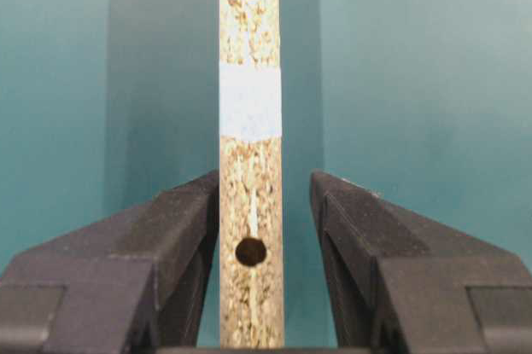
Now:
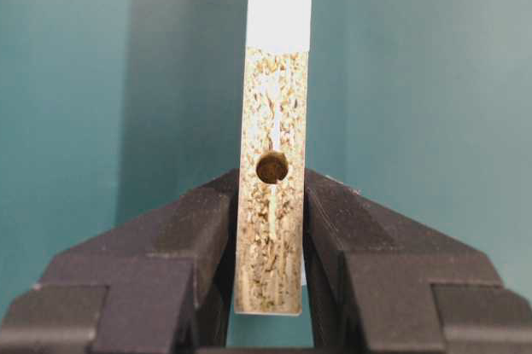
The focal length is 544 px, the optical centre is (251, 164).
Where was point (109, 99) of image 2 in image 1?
[94, 171]
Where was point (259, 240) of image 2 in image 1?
[240, 329]
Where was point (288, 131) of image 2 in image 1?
[265, 217]
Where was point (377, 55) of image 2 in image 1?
[354, 115]
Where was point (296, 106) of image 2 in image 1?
[272, 191]
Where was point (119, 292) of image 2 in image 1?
on the gripper
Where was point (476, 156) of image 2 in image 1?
[454, 210]
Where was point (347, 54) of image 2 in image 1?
[324, 115]
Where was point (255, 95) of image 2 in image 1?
[231, 182]
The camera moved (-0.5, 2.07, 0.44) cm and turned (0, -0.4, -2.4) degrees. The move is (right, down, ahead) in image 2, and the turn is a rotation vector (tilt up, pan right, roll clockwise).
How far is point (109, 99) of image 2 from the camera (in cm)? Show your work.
Match in image 1: (94, 171)
Lens distortion: small
With the camera's turn undone = (94, 171) rotated by (0, 0.4, 2.4) degrees = (98, 164)
Shift in y = 164 - 99 = 65 px
Pixels from centre = 164 - 164 = 0 px
Depth = (focal length * move down - pixels from centre * move ahead) / shift = (544 * 2.07 - 0 * 0.44) / 65 = (1126.08 - 0) / 65 = 1126.08 / 65 = 17.3 cm
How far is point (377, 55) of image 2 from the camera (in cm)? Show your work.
Match in image 1: (354, 115)
Lens distortion: small
With the camera's turn undone = (354, 115) rotated by (0, 0.4, 2.4) degrees = (360, 119)
Shift in y = 119 - 55 = 64 px
Pixels from centre = 119 - 164 = -45 px
Depth = (focal length * move down - pixels from centre * move ahead) / shift = (544 * 2.07 - (-45) * 0.44) / 64 = (1126.08 - (-19.8)) / 64 = 1145.88 / 64 = 17.9 cm
